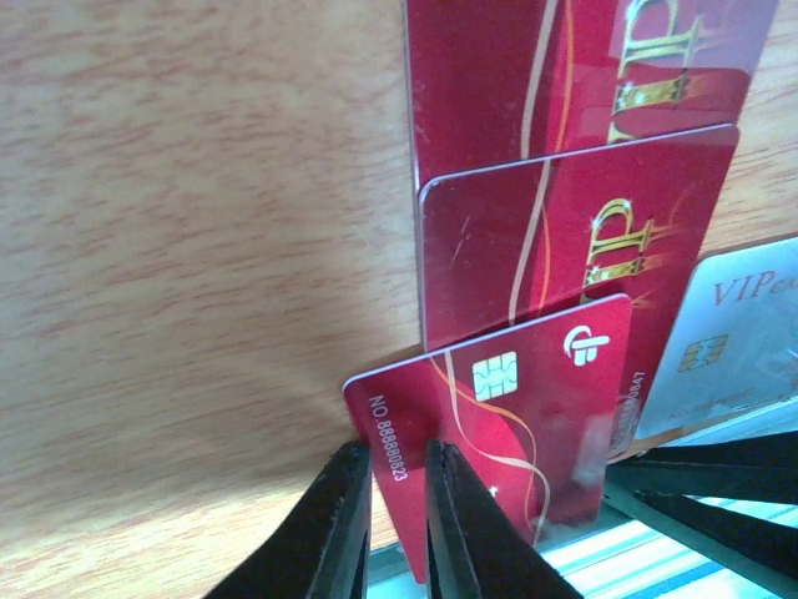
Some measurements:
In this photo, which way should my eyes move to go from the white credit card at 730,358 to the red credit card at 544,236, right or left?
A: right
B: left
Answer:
B: left
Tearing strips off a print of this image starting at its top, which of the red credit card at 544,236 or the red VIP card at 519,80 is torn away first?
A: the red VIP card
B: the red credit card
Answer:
A: the red VIP card
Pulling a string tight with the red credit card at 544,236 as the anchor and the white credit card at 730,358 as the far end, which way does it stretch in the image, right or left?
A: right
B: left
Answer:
A: right
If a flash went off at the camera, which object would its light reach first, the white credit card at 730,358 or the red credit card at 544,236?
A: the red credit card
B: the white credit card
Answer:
A: the red credit card
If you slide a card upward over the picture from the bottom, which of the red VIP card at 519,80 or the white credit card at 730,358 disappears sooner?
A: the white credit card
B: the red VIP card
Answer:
A: the white credit card
